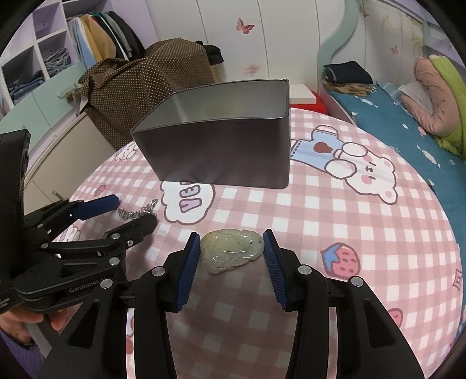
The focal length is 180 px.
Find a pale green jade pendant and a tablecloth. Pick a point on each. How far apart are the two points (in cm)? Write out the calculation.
Pale green jade pendant: at (230, 249), depth ~ 11.5 cm
Tablecloth: at (363, 233), depth ~ 10.8 cm
Gap in the image plane ~ 10.3 cm
Depth gap = 11.5 - 10.8 = 0.7 cm
Distance = sqrt(gap in the image plane**2 + depth gap**2) = sqrt(10.3**2 + 0.7**2) = 10.3 cm
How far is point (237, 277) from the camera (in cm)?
11.4
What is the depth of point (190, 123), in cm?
12.2
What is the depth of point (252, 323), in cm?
9.2
